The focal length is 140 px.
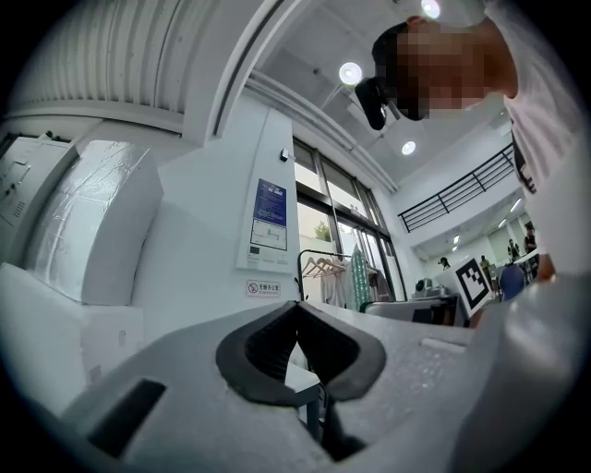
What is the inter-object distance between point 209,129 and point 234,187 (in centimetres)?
64.6

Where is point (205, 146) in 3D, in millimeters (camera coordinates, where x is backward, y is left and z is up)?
(-1079, 877, 851)

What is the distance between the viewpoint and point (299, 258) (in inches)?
45.50

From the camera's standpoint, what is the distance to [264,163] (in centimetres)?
142.7

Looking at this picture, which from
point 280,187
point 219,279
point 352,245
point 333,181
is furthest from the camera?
point 333,181

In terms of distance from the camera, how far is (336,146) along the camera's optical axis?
359.4 cm

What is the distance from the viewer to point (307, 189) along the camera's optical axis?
2159 millimetres

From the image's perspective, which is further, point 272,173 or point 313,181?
point 313,181

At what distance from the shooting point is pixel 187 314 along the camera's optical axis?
1.910ft

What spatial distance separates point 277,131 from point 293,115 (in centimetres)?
137.0

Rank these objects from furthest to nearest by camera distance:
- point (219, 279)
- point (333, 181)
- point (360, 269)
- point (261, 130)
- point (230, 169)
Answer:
point (333, 181)
point (261, 130)
point (230, 169)
point (219, 279)
point (360, 269)

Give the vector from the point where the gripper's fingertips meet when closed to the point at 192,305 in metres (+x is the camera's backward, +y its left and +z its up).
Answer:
(-0.510, 0.582, -0.342)

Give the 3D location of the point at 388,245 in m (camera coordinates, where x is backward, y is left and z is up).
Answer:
(-3.805, -2.811, -0.341)

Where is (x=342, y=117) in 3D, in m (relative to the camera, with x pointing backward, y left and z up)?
(-3.274, -1.343, 3.410)

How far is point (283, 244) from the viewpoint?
111.5cm

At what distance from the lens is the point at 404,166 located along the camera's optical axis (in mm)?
4589

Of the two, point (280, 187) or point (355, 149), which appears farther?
point (355, 149)

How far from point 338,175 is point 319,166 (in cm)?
108.6

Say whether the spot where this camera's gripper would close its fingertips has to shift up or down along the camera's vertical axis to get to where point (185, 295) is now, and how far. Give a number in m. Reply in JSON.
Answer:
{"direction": "down", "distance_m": 0.285}

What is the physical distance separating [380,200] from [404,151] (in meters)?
2.180

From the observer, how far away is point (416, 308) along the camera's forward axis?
0.330ft

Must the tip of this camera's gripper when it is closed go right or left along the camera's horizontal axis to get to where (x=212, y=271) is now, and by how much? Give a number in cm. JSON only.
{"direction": "left", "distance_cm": 51.9}

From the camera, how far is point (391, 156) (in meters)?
4.294

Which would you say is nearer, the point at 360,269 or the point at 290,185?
the point at 360,269

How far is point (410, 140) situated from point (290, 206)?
571.0 cm

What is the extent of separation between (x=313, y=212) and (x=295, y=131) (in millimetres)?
2373

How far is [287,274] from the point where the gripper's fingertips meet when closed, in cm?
97.5
